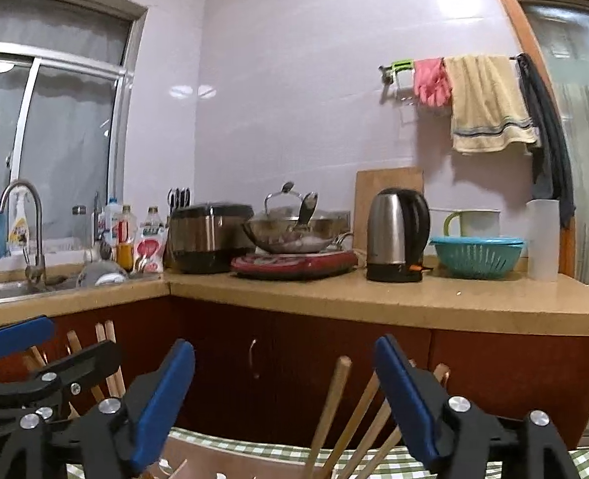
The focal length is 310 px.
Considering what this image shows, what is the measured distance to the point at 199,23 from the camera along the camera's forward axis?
163.8cm

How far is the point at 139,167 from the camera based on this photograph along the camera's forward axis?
4.477 ft

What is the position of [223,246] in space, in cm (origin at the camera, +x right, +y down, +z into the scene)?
(-23.6, 2.3, 100.0)

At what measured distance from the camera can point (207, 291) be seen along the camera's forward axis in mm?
761

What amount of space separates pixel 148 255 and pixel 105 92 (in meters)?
1.084

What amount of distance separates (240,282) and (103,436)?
0.749 metres

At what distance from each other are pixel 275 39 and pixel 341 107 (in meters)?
0.603

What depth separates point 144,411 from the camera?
0.236ft

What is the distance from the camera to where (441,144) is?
0.967 m

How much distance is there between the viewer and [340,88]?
3.839 ft

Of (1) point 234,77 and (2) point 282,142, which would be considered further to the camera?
(1) point 234,77

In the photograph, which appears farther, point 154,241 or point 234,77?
point 234,77

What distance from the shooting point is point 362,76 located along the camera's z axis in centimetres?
111.4

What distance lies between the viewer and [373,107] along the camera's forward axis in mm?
1101

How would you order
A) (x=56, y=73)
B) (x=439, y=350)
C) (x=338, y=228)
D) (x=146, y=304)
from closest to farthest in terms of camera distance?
(x=439, y=350)
(x=146, y=304)
(x=338, y=228)
(x=56, y=73)

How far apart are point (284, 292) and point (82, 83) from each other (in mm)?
1618

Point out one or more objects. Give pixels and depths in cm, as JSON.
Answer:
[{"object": "steel electric kettle", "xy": [396, 236], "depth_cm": 72.0}]

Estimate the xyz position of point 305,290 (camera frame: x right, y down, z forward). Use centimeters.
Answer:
(2.4, 11.0, 66.3)
